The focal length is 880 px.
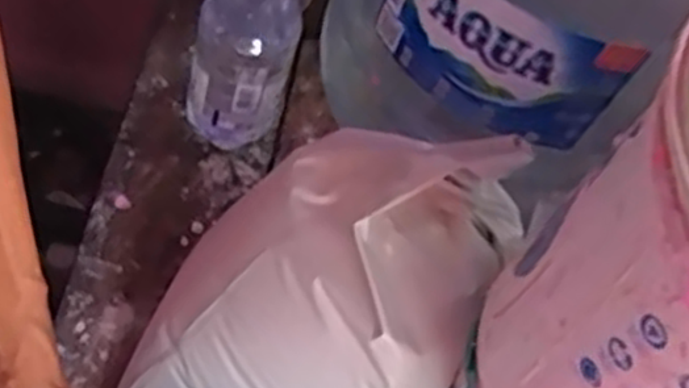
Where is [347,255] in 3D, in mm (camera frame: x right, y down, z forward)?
(0, 35, 502)

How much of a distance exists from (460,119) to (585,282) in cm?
22.2

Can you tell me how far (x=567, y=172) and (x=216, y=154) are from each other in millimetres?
248

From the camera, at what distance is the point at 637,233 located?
12.23 inches

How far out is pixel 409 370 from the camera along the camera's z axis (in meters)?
0.49

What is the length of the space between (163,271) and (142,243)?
27mm

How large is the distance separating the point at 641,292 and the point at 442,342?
0.21 m

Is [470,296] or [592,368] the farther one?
[470,296]

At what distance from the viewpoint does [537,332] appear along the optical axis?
38.3 centimetres

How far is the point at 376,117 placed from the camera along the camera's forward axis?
61.0 centimetres

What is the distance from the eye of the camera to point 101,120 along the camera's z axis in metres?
1.46

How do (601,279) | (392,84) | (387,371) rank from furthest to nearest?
(392,84) > (387,371) > (601,279)

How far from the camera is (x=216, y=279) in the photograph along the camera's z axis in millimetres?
540

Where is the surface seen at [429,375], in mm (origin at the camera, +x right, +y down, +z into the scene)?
(45, 102, 502)

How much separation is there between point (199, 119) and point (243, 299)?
183 mm

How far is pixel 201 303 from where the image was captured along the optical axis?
1.766 feet

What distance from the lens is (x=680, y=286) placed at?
0.940ft

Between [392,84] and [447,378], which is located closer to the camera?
[447,378]

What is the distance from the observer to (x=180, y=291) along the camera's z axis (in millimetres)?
550

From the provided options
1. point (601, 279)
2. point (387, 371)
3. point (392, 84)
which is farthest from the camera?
point (392, 84)

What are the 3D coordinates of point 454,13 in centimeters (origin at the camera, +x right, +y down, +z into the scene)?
(5.6, -9.6, 49.8)

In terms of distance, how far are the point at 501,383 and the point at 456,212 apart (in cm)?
14.3
